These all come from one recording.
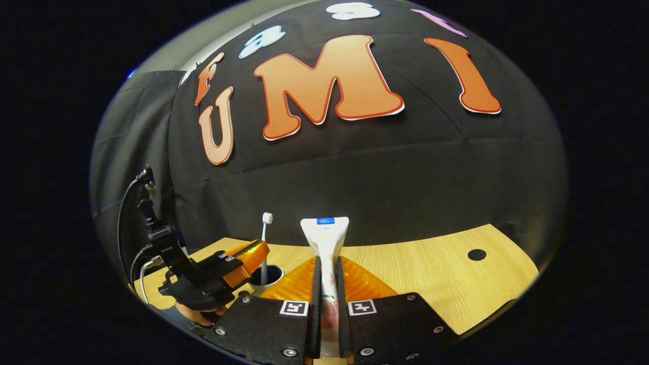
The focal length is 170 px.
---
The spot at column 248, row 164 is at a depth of 18.0 inches.
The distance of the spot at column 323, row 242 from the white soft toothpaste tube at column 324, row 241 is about 0.1 inches.
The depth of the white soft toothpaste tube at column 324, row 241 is 5.6 inches.
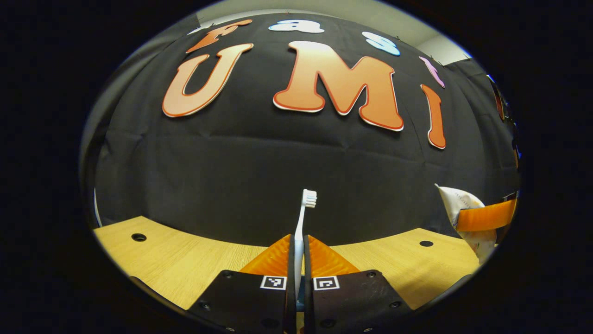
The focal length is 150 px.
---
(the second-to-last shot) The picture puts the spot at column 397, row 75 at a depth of 9.9 inches.
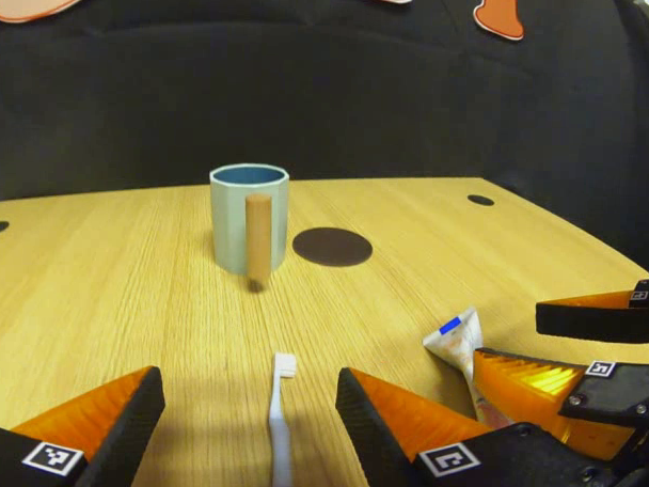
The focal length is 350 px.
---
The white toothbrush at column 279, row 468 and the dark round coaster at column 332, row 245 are 11.2 inches apart.
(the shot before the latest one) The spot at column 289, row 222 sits 13.2 inches from the camera.
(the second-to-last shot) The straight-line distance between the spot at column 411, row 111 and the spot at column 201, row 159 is 25.5 inches.
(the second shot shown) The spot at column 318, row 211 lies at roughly 13.4 inches from the camera.
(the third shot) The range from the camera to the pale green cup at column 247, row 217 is 10.9 inches.
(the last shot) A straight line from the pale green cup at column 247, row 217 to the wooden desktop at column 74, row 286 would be 8.0 inches long.
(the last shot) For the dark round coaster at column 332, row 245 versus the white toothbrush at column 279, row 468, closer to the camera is the white toothbrush.
